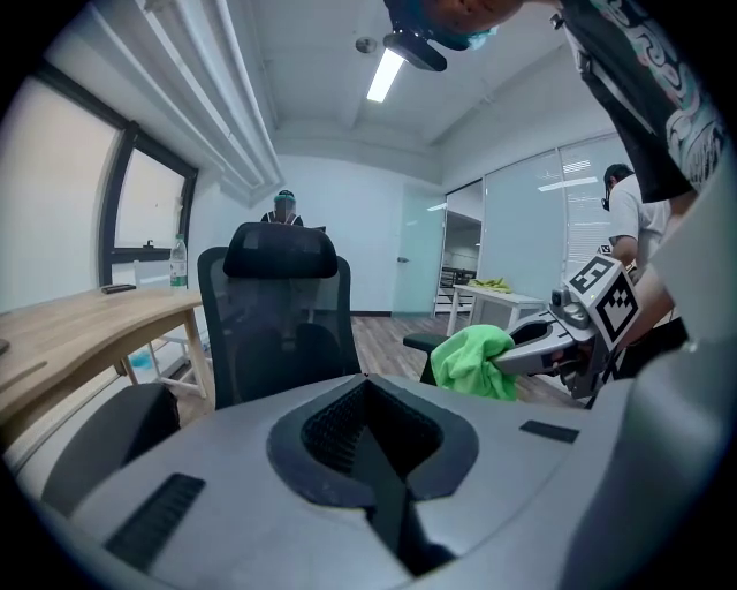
The chair at (276,310) is at a depth of 1.6 feet.
The distance of the point at (392,248) from the chair at (276,310) is about 9.0 feet.
The point at (362,198) and the point at (295,138) sit about 5.5 feet from each other.
From the viewpoint, the point at (295,138) is farther than the point at (271,325) by approximately 6.2 feet.
The distance from the camera to the point at (442,197) is 10.2 feet.
The point at (343,227) appears at a camera distance of 9.1 feet.
The point at (501,174) is at a depth of 5.9 feet.
The photo places the point at (392,248) at a depth of 9.9 feet.
